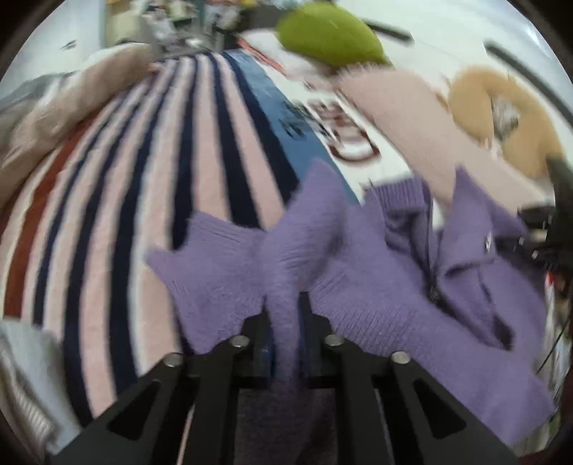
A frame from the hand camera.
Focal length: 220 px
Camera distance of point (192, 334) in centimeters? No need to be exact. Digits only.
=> 15
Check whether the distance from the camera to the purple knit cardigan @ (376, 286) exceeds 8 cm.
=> yes
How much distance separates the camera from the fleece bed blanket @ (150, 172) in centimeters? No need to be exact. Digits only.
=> 24
